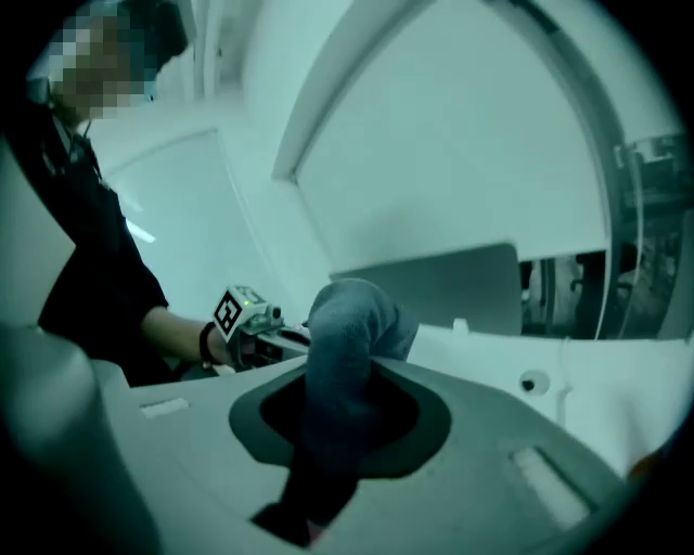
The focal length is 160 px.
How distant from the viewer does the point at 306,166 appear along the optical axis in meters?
0.858

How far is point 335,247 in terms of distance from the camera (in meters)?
1.016

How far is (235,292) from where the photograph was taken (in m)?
0.221

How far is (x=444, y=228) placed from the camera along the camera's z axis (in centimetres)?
46.9

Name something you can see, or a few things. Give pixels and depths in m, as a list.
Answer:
- cloth [345, 331]: 0.090 m

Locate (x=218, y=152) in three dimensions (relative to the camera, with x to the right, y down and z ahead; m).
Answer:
(-0.829, -0.799, 0.745)

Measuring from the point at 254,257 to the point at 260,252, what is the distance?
0.165 ft

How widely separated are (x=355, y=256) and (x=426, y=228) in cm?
44.9

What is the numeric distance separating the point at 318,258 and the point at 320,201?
0.368 m

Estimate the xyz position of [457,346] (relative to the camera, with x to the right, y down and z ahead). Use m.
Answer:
(0.300, 0.193, 0.377)

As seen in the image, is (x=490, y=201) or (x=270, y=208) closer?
(x=490, y=201)

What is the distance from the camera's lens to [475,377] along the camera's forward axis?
271 millimetres

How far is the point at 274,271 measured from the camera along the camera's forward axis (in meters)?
0.952

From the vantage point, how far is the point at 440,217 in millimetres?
461

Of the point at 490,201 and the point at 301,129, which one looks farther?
the point at 301,129

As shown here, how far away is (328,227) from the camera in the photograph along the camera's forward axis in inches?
38.36

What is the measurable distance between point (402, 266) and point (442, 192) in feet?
0.853

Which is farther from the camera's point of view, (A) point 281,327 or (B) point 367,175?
(B) point 367,175
